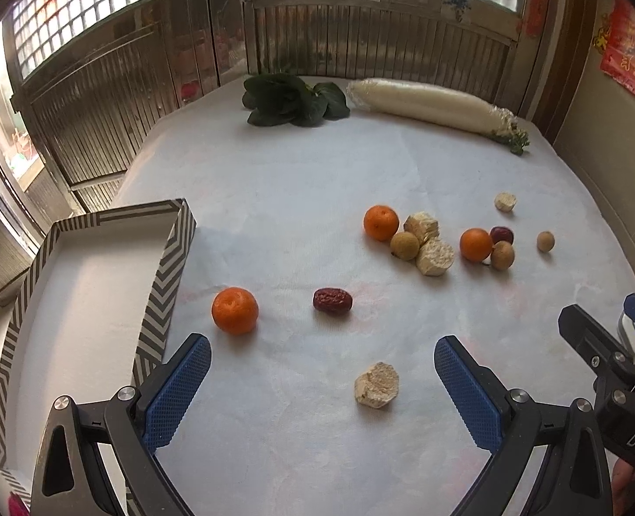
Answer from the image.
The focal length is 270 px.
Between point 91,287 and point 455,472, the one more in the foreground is point 455,472.
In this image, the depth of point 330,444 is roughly 14.3 centimetres.
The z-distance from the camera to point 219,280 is 21.6 centimetres.
